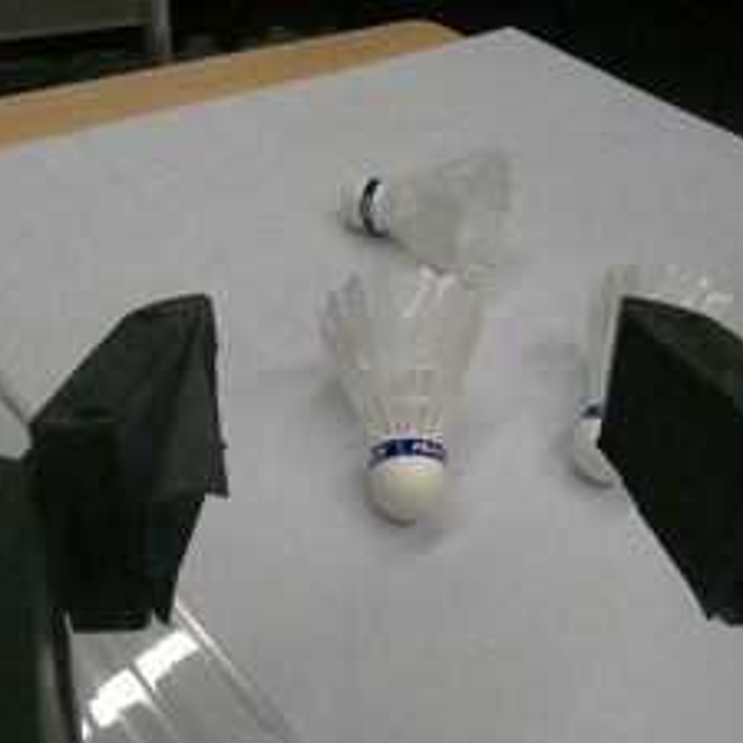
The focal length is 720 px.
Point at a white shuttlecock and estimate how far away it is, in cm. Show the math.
Location: (404, 318)
Edge pixels: (401, 275), (401, 520)
Apparent size = 520 − 275 = 245 px
Physical size ≈ 8.1 cm
Depth = focal length × physical size / apparent size = 720 × 8.1 / 245 = 23.8 cm
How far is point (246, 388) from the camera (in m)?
0.276
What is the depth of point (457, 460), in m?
0.264
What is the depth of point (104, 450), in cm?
7.2
